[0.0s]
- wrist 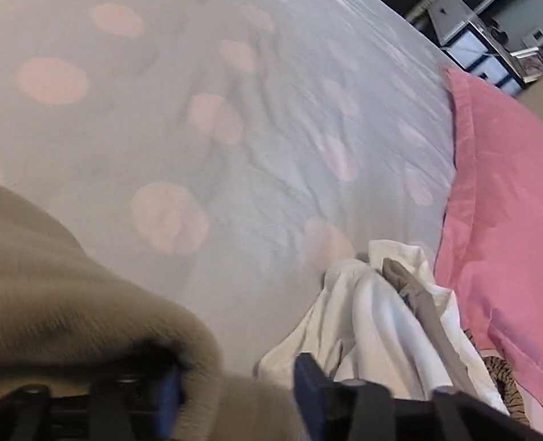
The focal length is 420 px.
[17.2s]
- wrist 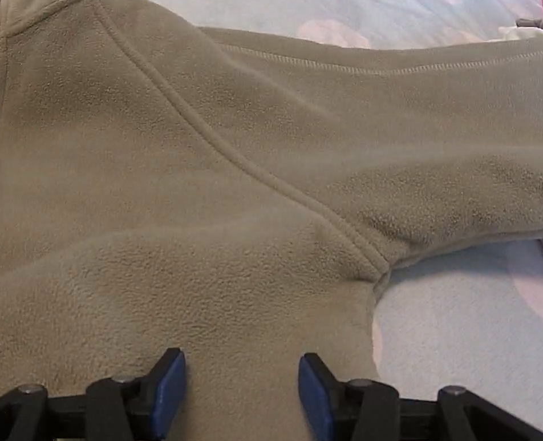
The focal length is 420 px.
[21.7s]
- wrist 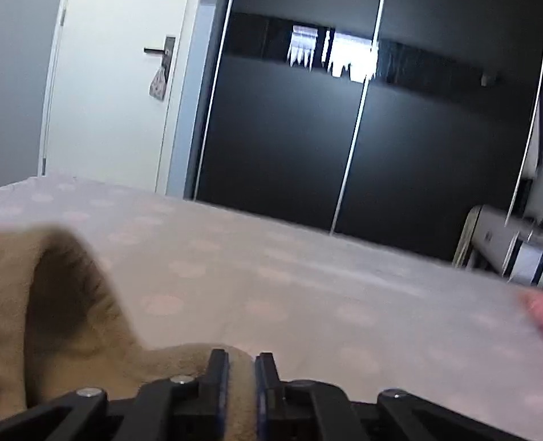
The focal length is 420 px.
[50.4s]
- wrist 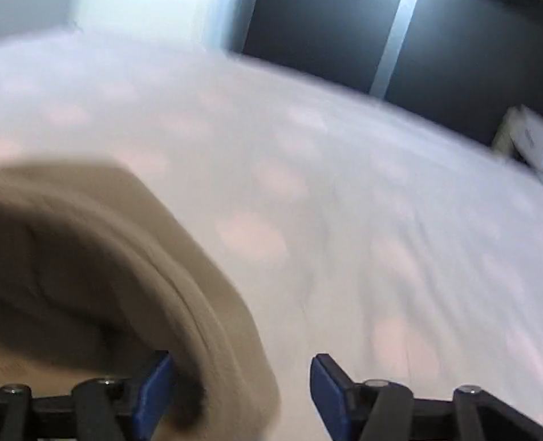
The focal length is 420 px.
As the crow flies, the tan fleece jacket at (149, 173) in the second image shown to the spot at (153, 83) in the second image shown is 5.3 cm.
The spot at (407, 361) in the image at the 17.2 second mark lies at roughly 22.4 cm from the camera.
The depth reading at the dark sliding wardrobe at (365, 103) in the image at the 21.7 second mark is 206.2 cm.
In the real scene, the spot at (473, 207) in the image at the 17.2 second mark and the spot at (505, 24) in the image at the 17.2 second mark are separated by 46.8 cm, point to point.
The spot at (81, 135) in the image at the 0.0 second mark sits 35.5 cm from the camera.
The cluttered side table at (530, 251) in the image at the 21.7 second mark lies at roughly 132.5 cm from the camera.
